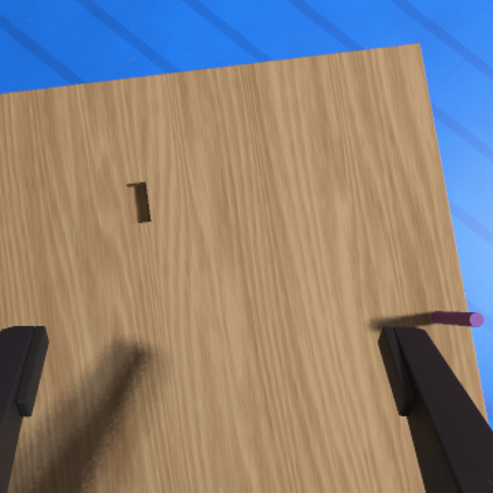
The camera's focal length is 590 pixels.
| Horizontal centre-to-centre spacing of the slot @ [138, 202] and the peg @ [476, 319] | 122 mm |
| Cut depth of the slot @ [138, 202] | 6 mm |
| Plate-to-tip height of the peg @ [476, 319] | 30 mm |
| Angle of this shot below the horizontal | 82 deg |
